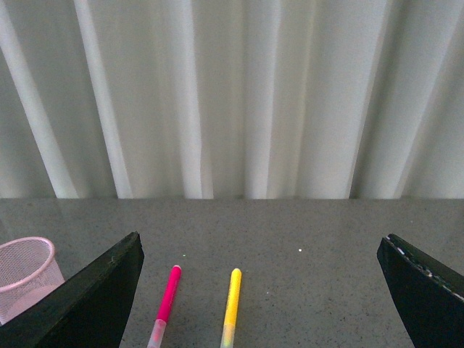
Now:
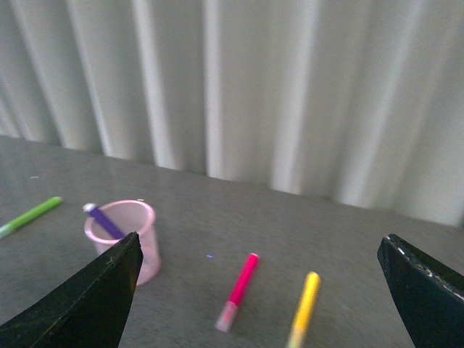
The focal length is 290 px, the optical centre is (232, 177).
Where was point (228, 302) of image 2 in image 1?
[157, 321]
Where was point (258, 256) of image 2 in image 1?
[180, 266]
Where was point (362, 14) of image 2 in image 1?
[235, 25]
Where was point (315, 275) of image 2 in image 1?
[237, 270]
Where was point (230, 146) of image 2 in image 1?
[136, 163]
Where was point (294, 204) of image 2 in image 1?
[209, 209]
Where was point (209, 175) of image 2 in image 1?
[119, 196]
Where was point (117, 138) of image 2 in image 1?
[1, 175]
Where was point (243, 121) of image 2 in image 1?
[144, 136]
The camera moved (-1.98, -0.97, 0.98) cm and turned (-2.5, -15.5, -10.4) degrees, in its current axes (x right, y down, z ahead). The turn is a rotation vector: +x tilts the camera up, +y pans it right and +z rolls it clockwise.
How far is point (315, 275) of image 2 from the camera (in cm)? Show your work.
Same point in image 1: (237, 270)
Lens distortion: small
Without the rotation = (237, 270) rotated by (2.5, 15.5, 10.4) degrees = (300, 266)
Shift in x = 300 - 315 = -15 px
Pixels from centre = 300 - 232 = 68 px
Depth = (focal length * move right - pixels from centre * move ahead) / shift = (290 * (-1.98) - 68 * 0.98) / (-15) = (-574.2 - 66.64) / (-15) = -640.84 / (-15) = 42.7 cm
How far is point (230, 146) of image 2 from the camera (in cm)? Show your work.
Same point in image 1: (136, 163)
Lens distortion: small
Without the rotation = (136, 163) rotated by (2.5, 15.5, 10.4) degrees = (222, 142)
Shift in x = 222 - 230 = -8 px, too small to triangulate
Depth ≈ 63.3 cm
